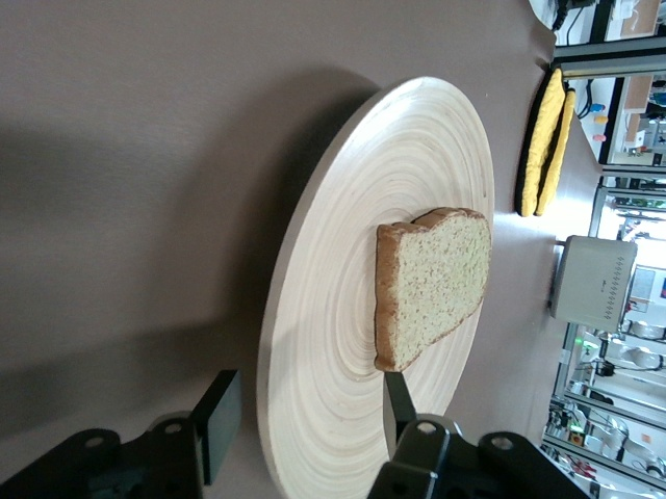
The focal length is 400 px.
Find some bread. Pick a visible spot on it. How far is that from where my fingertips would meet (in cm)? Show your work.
Where the fingertips would meet: pixel (310, 406), depth ≈ 16.4 cm
Bread: pixel (433, 259), depth ≈ 31.9 cm
Ahead = object depth − fingertip depth = 31.9 − 16.4 = 15.5 cm
Right of the fingertips ≈ 8.7 cm
Down from the fingertips ≈ -5.8 cm
Total distance = √(ahead² + right² + down²) = √(15.5² + 8.7² + (-5.8)²) = 18.7 cm
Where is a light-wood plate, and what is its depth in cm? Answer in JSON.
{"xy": [410, 155], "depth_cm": 28.2}
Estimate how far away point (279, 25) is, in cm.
19.8
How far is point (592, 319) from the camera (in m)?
1.103
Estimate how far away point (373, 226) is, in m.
0.278
